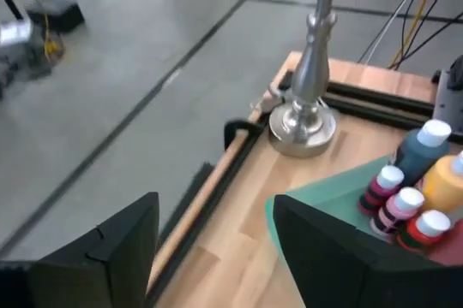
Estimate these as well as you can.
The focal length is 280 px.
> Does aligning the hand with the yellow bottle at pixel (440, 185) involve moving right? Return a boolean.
true
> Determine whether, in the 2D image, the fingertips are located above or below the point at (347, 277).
The fingertips appear above the point at (347, 277) in the 2D image.
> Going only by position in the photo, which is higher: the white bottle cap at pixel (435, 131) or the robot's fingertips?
The white bottle cap at pixel (435, 131) is higher in the photo.
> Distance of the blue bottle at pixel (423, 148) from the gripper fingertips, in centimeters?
The distance from the fingertips to the blue bottle at pixel (423, 148) is 38 centimeters.
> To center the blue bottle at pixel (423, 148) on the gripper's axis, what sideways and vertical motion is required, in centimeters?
Aligning the claw with the blue bottle at pixel (423, 148) in the end effector's frame takes 29 centimeters right and 6 centimeters down.
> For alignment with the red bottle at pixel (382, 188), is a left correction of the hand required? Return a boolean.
false
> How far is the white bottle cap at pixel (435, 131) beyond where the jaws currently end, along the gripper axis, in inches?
Only counting the approach direction, the white bottle cap at pixel (435, 131) is forward of the fingertip plane by 9 inches.
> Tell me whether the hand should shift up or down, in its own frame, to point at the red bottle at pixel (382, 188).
To aim directly at the red bottle at pixel (382, 188), the end effector must shift, in its own frame, down.
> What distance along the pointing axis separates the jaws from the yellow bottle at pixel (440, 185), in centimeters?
Only counting the approach direction, the yellow bottle at pixel (440, 185) is forward of the fingertip plane by 21 centimeters.
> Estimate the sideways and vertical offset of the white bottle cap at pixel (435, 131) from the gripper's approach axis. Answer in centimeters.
To line the gripper up with the white bottle cap at pixel (435, 131) in its own frame, it should move 29 centimeters right and 3 centimeters down.
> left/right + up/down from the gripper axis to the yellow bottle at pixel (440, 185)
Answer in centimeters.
Aligning the claw with the yellow bottle at pixel (440, 185) in the end effector's frame takes 29 centimeters right and 9 centimeters down.
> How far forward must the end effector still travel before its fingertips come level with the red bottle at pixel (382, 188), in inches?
Measured along the approach axis, the fingertips are short of the red bottle at pixel (382, 188) by 10 inches.
